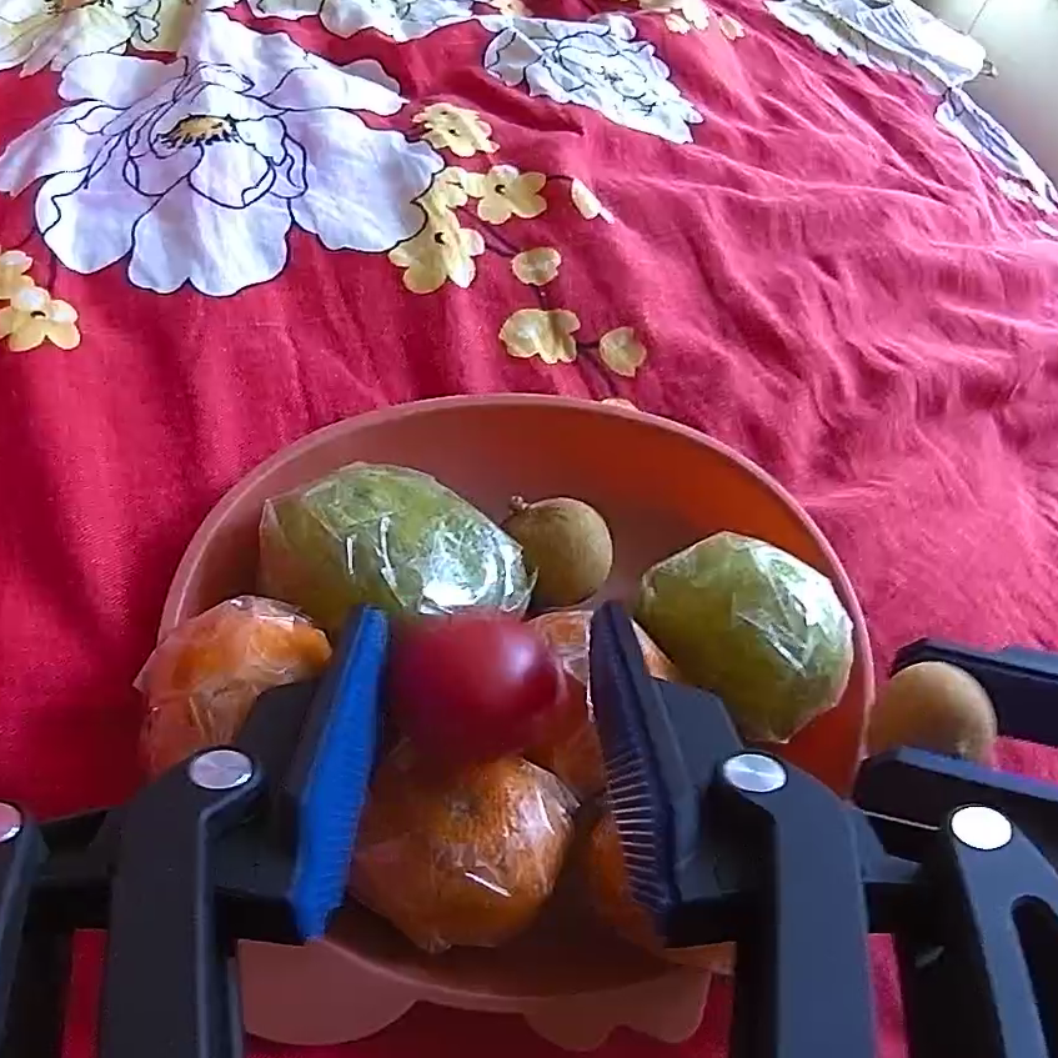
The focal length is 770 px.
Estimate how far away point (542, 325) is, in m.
0.22
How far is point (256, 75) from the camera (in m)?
0.26
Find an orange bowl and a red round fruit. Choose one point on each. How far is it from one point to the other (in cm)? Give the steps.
Orange bowl: at (522, 434), depth ≈ 18.6 cm
Red round fruit: at (477, 680), depth ≈ 11.8 cm
Offset across the image ≈ 4.1 cm
Depth offset = 18.6 − 11.8 = 6.8 cm
Distance = √(offset across the image² + depth offset²) = √(4.1² + 6.8²) = 7.9 cm
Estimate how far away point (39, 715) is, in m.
0.12
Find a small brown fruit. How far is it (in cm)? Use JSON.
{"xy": [561, 536], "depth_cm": 16.8}
